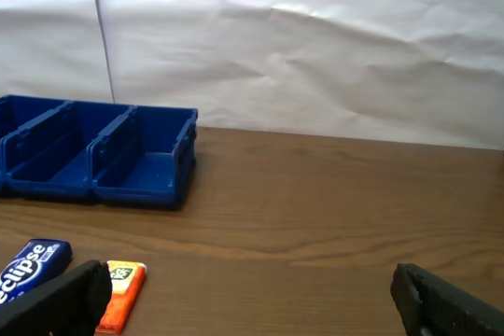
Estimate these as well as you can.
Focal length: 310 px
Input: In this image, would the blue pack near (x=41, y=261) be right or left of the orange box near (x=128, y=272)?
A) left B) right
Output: A
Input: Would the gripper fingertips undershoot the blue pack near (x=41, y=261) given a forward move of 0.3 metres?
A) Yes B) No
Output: B
